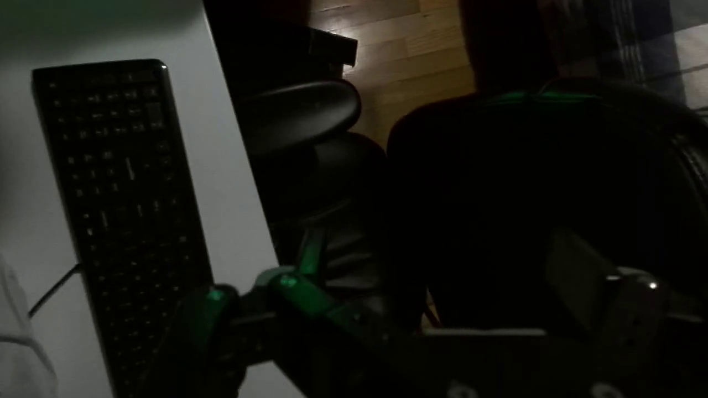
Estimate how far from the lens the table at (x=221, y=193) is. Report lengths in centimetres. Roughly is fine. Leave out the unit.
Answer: 52
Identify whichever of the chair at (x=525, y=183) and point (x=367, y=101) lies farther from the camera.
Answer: point (x=367, y=101)
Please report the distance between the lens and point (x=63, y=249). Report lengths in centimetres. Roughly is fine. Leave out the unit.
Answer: 49
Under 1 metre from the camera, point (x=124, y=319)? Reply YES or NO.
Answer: YES
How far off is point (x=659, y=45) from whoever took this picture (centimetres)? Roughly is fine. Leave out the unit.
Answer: 84
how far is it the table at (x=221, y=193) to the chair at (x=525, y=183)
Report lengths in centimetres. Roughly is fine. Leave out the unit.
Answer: 39
